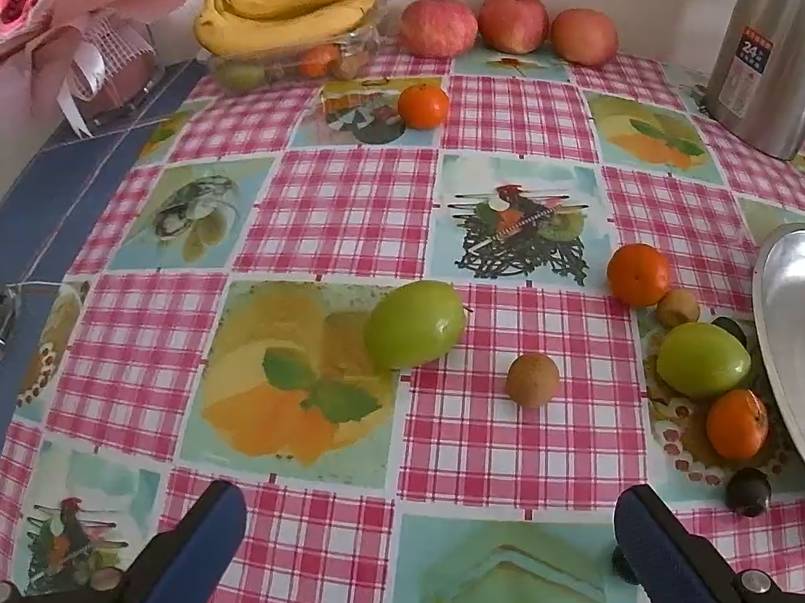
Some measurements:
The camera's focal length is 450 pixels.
If the tangerine at [424, 105] is ranked as less distant from the camera than the orange at [738, 418], is that ranking wrong or correct? -> Wrong.
Starting at the camera, which would the arm touch after the longer straight move, the brown fruit at [533, 376] or the tangerine at [424, 105]? -> The tangerine.
To slide the tangerine at [424, 105] horizontally in the image until it touches the orange at [738, 418], which way does the tangerine at [424, 105] move, right or left? -> Right.
If the arm reached for the image centre instead of the brown fruit at [533, 376], which way would it need to shift to reach the brown fruit at [533, 376], left or right? -> Right.
Suppose the robot is aiming for the dark fruit at [746, 494] but is positioned above the tangerine at [424, 105] by mistake. To fix this, should it move left or right? -> Right.
After a quarter turn clockwise, is the orange at [738, 418] above or below the brown fruit at [533, 376]? -> Below.
